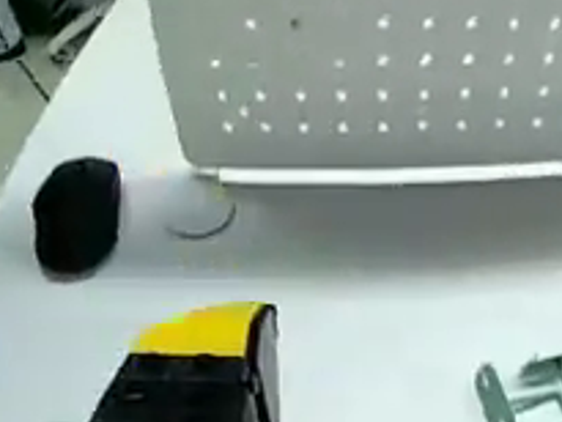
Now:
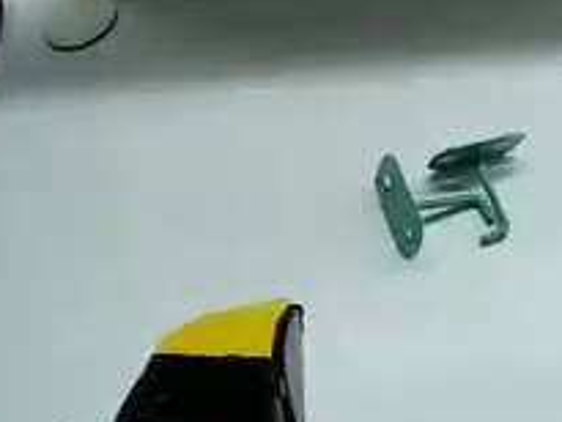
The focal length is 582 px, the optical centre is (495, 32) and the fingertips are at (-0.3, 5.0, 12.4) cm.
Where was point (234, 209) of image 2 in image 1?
[354, 400]
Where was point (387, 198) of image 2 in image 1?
[485, 396]
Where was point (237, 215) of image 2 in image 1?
[357, 404]
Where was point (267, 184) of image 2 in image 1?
[382, 380]
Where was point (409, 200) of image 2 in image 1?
[503, 398]
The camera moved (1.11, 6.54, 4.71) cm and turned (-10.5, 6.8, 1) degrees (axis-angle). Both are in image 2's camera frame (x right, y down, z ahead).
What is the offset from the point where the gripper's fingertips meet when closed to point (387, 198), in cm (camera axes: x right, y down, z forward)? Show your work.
Match in image 1: (485, 396)
Lens distortion: too large to triangulate
Estimated depth ≈ 22.6 cm
Right of the camera ≈ -4.4 cm
Down from the camera ≈ 6.7 cm
Offset = (right, down, depth) − fingertips = (-4.4, 6.7, 22.6) − (-0.3, 5.0, 12.4) = (-4.1, 1.7, 10.2) cm
Between the fingers? no
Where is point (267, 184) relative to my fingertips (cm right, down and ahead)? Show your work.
Match in image 1: (382, 380)
Lens distortion: too large to triangulate
Estimated depth ≈ 23.2 cm
Right of the camera ≈ -9.9 cm
Down from the camera ≈ 6.6 cm
Offset = (right, down, depth) − fingertips = (-9.9, 6.6, 23.2) − (-0.3, 5.0, 12.4) = (-9.6, 1.6, 10.8) cm
Between the fingers? no
